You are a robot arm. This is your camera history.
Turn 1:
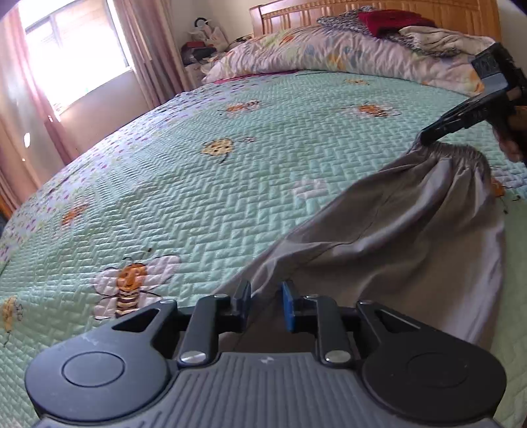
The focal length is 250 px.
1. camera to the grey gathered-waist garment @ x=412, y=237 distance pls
19.1 centimetres or so.
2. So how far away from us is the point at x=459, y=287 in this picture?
I'd say 15.5 centimetres.
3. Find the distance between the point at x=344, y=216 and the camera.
I'd estimate 22.4 centimetres.
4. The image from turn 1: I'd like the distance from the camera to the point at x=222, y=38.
It's about 190.4 centimetres away.
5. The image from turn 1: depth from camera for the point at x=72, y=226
Looks like 44.2 centimetres.
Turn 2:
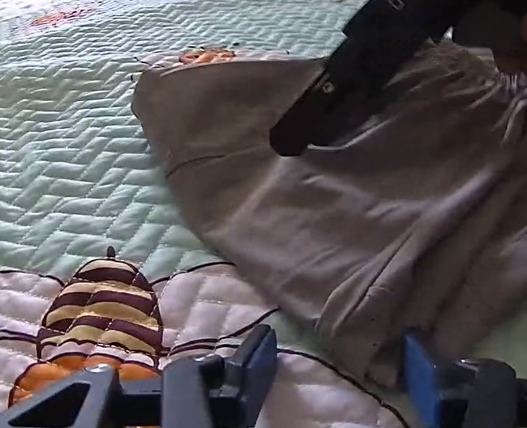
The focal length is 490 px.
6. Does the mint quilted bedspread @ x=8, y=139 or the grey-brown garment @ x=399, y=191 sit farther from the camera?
It's the mint quilted bedspread.
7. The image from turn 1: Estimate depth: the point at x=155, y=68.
Approximately 182.2 centimetres.
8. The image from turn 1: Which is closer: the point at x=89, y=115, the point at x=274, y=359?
The point at x=274, y=359 is closer.
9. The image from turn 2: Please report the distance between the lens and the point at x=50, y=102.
Close to 37.3 centimetres.
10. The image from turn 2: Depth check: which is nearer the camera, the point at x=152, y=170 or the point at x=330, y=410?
The point at x=330, y=410 is nearer.
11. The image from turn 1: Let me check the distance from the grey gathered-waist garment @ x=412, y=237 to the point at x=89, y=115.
About 249.1 centimetres apart.
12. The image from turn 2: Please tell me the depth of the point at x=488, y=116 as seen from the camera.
Roughly 27.7 centimetres.
